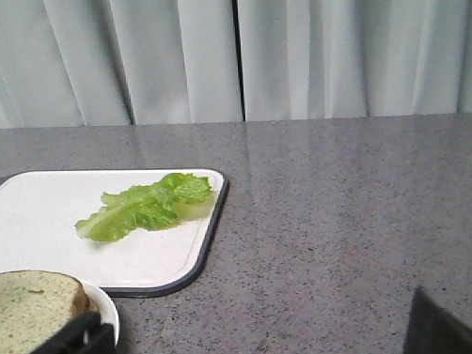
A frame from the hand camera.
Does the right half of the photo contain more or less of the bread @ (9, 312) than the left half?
less

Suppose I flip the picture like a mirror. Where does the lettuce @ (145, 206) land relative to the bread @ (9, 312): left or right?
left

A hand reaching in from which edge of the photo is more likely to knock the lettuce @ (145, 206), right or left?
left

